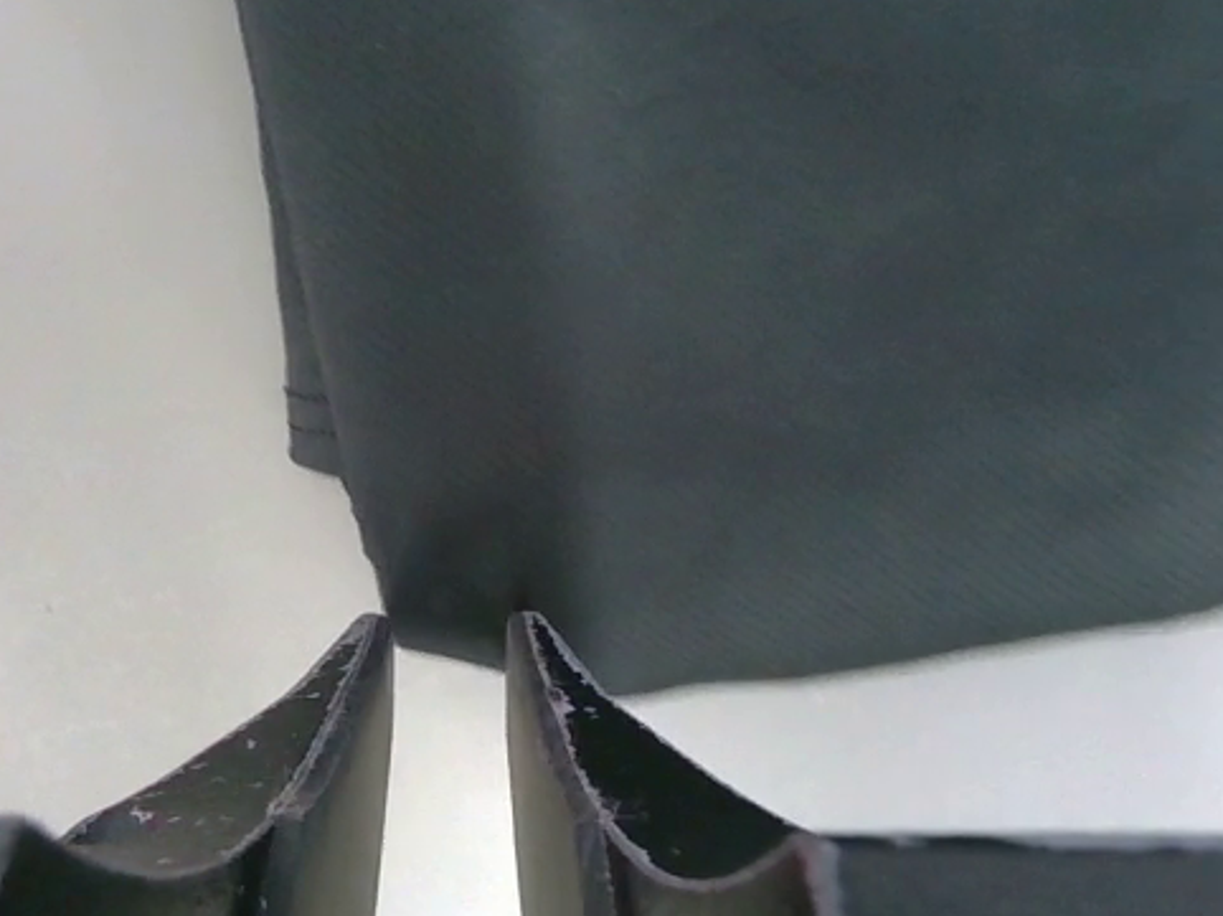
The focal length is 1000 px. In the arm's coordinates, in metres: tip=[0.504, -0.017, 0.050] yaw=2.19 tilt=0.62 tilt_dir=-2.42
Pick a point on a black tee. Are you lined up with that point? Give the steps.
Black tee: at (752, 262)
Spot straight below the gripper: (452, 608)
Error right in the image: about 0.042 m
Error up in the image: about 0.054 m
Image right, in the arm's axes = (cos(yaw), sin(yaw)) = (cos(2.19), sin(2.19)) = (-0.580, 0.814)
Image up, in the arm's axes = (-sin(yaw), cos(yaw)) = (-0.814, -0.580)
Move = error right * image right + error up * image up = 0.042 * (-0.580, 0.814) + 0.054 * (-0.814, -0.580) = (-0.068, 0.003) m
New position = tip + move = (0.504, -0.017) + (-0.068, 0.003) = (0.436, -0.014) m
Length of the move = sqrt((-0.068)^2 + 0.003^2) = 0.068 m
Lined up (within 0.02 m)? 0.068 >= 0.02, so no
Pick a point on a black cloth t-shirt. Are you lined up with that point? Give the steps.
Black cloth t-shirt: at (803, 262)
Spot straight below the gripper: (452, 608)
Error right in the image: about 0.050 m
Error up in the image: about 0.054 m
Image right, in the arm's axes = (cos(yaw), sin(yaw)) = (cos(2.19), sin(2.19)) = (-0.580, 0.814)
Image up, in the arm's axes = (-sin(yaw), cos(yaw)) = (-0.814, -0.580)
Move = error right * image right + error up * image up = 0.050 * (-0.580, 0.814) + 0.054 * (-0.814, -0.580) = (-0.073, 0.009) m
New position = tip + move = (0.504, -0.017) + (-0.073, 0.009) = (0.431, -0.008) m
Length of the move = sqrt((-0.073)^2 + 0.009^2) = 0.074 m
Lined up (within 0.02 m)? 0.074 >= 0.02, so no
